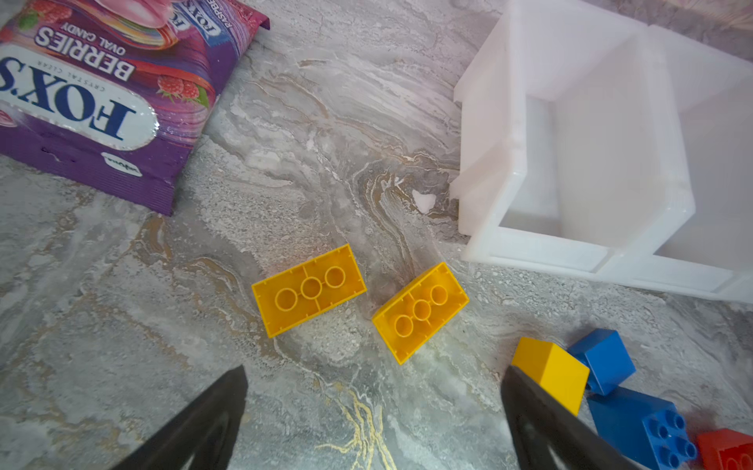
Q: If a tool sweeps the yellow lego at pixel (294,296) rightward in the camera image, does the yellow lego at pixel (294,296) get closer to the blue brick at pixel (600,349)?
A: yes
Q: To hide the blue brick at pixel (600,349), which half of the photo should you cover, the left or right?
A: right
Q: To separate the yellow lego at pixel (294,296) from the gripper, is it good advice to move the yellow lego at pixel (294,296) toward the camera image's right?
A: no
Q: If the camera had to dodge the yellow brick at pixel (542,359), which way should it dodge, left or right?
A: left
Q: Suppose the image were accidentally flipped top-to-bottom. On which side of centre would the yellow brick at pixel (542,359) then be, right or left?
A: right
